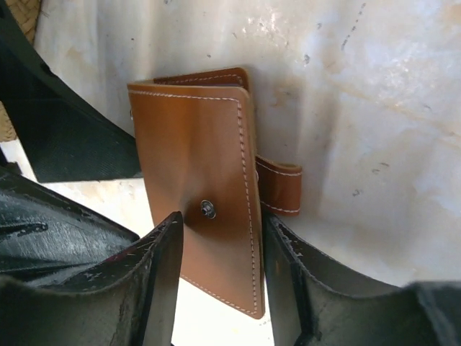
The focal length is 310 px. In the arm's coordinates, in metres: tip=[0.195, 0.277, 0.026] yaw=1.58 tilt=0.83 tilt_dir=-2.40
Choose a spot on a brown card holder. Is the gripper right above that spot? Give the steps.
Brown card holder: at (211, 180)
Going straight down, the gripper lands at: (223, 218)
Gap right in the picture: about 0.002 m
Gap up in the picture: about 0.022 m
Picture right, in the arm's axes = (cos(yaw), sin(yaw)) = (cos(1.58), sin(1.58)) = (-0.009, 1.000)
Picture up, in the arm's axes = (-sin(yaw), cos(yaw)) = (-1.000, -0.009)
Move = gap right * picture right + gap up * picture up = 0.002 * (-0.009, 1.000) + 0.022 * (-1.000, -0.009) = (-0.022, 0.002) m
Target = tip + move = (0.195, 0.277) + (-0.022, 0.002) = (0.173, 0.279) m
Distance to move = sqrt((-0.022)^2 + 0.002^2) = 0.022 m
Lined up (within 0.02 m)? 0.022 >= 0.02, so no
